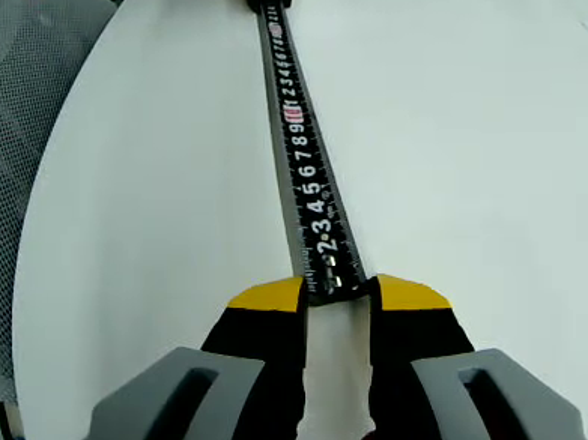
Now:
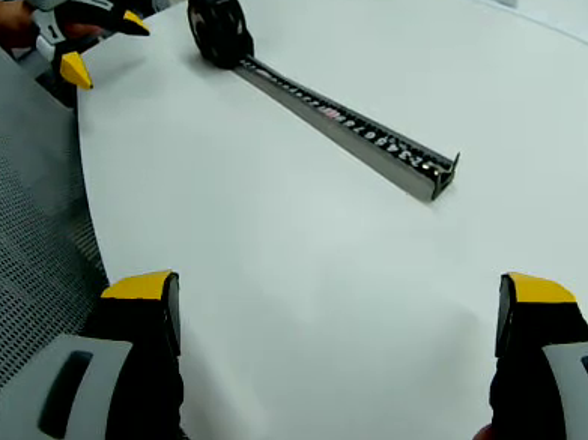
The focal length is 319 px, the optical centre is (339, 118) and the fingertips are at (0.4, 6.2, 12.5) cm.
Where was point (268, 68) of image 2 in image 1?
[287, 26]
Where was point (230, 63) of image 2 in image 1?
[255, 7]
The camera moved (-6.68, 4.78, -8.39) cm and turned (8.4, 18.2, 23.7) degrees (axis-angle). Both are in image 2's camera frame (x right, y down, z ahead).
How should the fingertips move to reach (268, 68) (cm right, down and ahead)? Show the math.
Match in image 1: (287, 26)
Lens distortion: small
Corrected for the turn = (287, 26) rotated by (-8.4, -18.2, -23.7) degrees = (151, 119)
Parallax in x = 151 − 268 = -117 px
Pixels from centre = 151 − 339 = -188 px
Depth = (focal length × move right − pixels from centre × move ahead) / parallax = (319 × (-6.68) − (-188) × (-8.39)) / (-117) = (-2130.92 − 1577.32) / (-117) = -3708.24 / (-117) = 31.7 cm
Right of the camera ≈ -7.2 cm
Down from the camera ≈ -5.1 cm
Offset = (right, down, depth) − fingertips = (-7.2, -5.1, 31.7) − (0.4, 6.2, 12.5) = (-7.6, -11.3, 19.2) cm
Between the fingers? no
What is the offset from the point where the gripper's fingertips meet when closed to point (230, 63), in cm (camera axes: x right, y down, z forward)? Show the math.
Match in image 1: (255, 7)
Lens distortion: small
Corrected for the turn = (255, 7) rotated by (-8.4, -18.2, -23.7) degrees = (105, 113)
Parallax in x = 105 − 230 = -125 px
Pixels from centre = 105 − 339 = -234 px
Depth = (focal length × move right − pixels from centre × move ahead) / parallax = (319 × (-6.68) − (-234) × (-8.39)) / (-125) = (-2130.92 − 1963.26) / (-125) = -4094.18 / (-125) = 32.8 cm
Right of the camera ≈ -11.7 cm
Down from the camera ≈ -5.9 cm
Offset = (right, down, depth) − fingertips = (-11.7, -5.9, 32.8) − (0.4, 6.2, 12.5) = (-12.1, -12.1, 20.3) cm
Between the fingers? no
